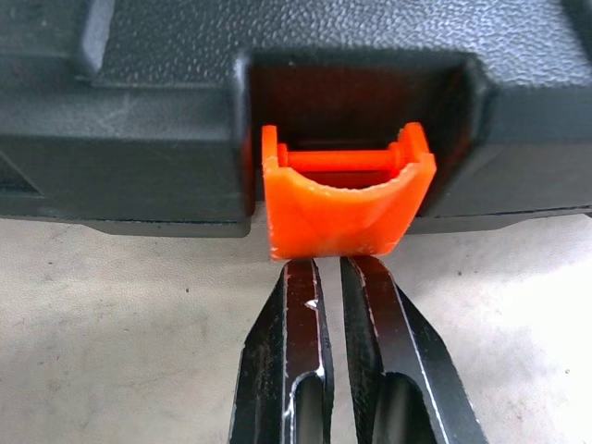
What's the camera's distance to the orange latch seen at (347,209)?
Somewhere near 6.3 cm.
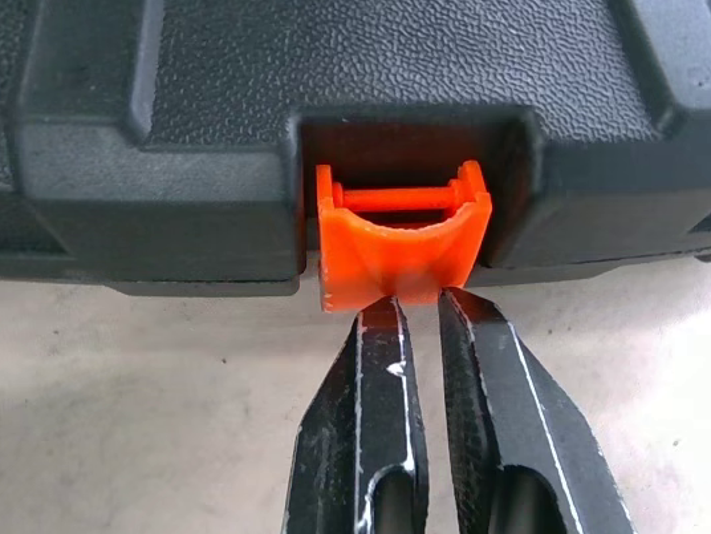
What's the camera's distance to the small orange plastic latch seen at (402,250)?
Somewhere near 8.2 cm.
